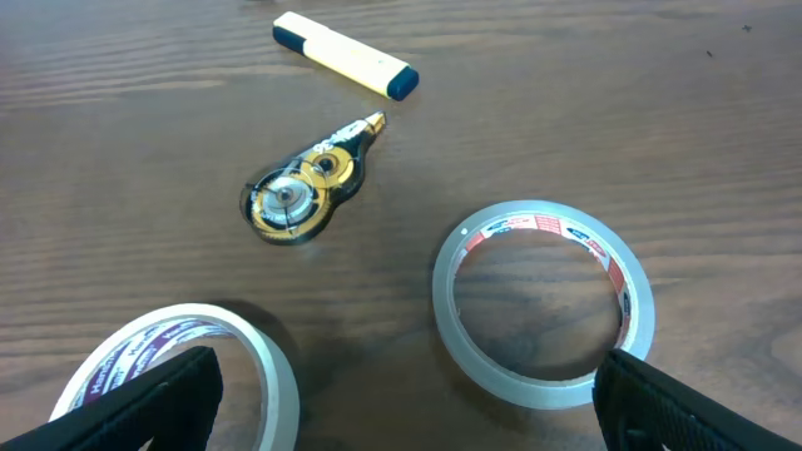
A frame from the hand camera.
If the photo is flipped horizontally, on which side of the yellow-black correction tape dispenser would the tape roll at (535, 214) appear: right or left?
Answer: left
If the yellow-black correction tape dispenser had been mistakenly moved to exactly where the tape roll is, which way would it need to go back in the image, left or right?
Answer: left
